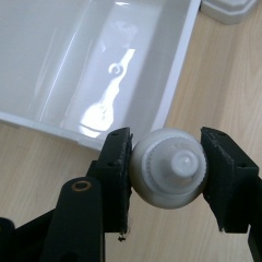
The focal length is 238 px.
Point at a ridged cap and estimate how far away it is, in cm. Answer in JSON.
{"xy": [170, 166], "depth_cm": 7.9}
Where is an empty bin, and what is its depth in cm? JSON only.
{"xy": [50, 60], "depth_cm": 31.8}
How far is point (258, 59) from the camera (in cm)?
31.0
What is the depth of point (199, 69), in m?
0.31
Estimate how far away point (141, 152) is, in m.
0.09
